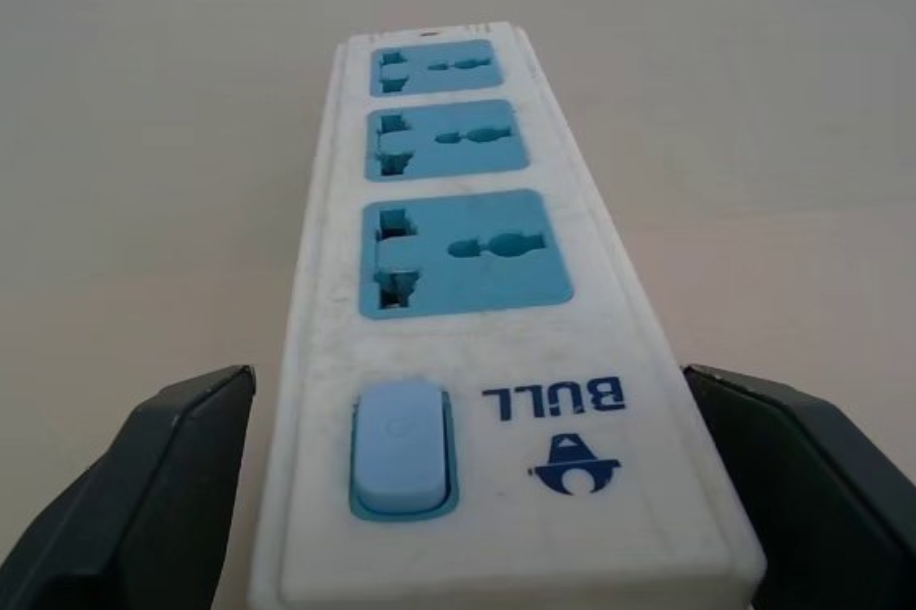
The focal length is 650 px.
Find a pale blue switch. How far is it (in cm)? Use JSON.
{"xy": [400, 465], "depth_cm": 7.3}
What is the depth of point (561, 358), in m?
0.09
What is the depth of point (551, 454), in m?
0.08
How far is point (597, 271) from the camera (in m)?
0.10
